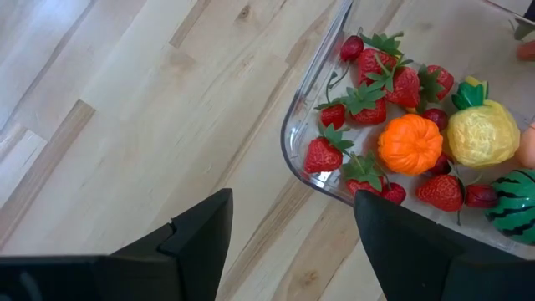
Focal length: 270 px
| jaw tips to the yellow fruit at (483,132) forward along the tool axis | 110 mm |
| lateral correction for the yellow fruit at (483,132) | 160 mm right |
